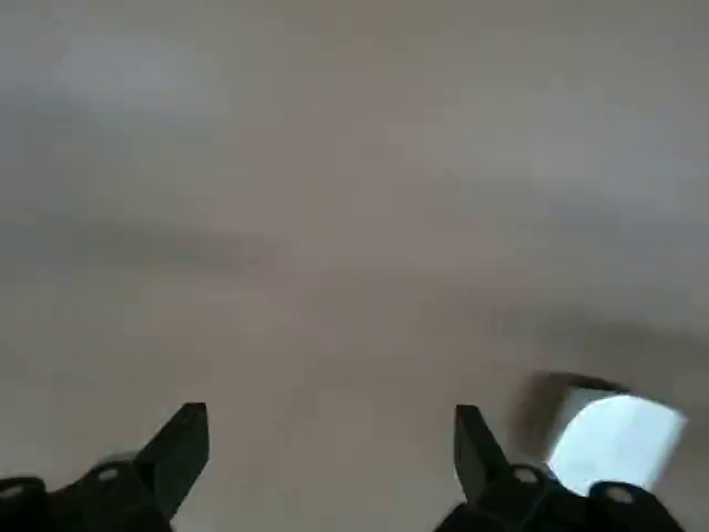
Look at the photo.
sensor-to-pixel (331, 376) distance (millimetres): 405
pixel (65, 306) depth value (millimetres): 385
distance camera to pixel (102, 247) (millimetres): 371
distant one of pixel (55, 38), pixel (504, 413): pixel (504, 413)
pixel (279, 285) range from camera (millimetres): 381
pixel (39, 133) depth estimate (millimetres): 345
